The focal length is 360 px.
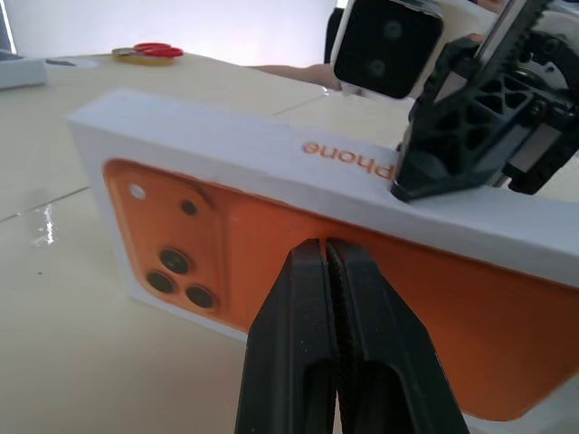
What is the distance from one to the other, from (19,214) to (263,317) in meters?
0.225

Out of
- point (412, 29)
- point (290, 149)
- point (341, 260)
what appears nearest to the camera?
point (341, 260)

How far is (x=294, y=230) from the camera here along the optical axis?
11.1 cm

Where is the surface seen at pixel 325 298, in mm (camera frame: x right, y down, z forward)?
(7, 15, 67)

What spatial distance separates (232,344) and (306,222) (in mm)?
84

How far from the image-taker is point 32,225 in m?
0.214

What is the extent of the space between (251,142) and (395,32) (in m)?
0.096

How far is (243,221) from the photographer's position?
0.117 meters

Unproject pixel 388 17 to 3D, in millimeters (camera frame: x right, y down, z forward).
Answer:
(44, -89, 157)

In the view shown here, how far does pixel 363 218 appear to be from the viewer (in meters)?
0.099

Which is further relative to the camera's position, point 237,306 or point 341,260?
point 237,306

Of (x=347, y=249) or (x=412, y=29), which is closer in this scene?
(x=347, y=249)

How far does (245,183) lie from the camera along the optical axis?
10.7cm

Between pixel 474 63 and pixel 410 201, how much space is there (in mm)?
61

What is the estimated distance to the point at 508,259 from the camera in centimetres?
9.1

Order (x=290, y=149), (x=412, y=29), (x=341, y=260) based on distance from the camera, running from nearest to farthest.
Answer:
(x=341, y=260), (x=290, y=149), (x=412, y=29)

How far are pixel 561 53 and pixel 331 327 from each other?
0.136 m

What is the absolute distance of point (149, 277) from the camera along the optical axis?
15.6cm

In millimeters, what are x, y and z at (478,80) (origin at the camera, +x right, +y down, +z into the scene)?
(59, -43, 111)

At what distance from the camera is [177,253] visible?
0.139m

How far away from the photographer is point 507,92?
0.109 metres

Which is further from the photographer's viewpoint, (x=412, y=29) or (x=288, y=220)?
(x=412, y=29)

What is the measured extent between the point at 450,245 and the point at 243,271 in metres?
0.072
